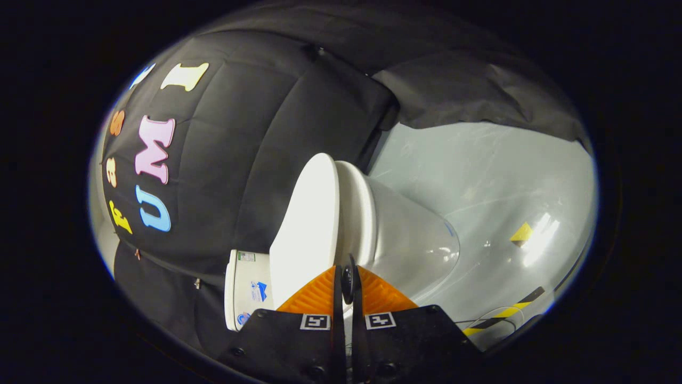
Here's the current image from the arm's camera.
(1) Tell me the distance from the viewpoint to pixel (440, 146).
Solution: 53 cm
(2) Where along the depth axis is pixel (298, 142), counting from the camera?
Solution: 77 cm
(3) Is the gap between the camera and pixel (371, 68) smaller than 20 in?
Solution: no
